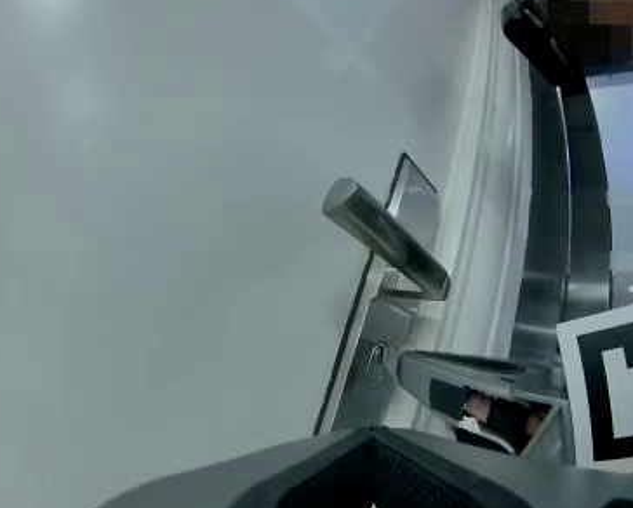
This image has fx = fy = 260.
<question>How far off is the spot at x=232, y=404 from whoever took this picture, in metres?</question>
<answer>0.153 m</answer>
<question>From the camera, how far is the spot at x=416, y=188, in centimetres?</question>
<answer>26.2 cm</answer>
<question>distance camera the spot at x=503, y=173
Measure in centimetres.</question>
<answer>32.2 cm</answer>
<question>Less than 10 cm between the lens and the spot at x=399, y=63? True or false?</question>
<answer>false</answer>
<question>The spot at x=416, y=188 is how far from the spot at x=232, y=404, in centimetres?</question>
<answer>25.5 cm</answer>
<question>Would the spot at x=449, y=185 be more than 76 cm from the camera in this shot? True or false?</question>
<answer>false</answer>
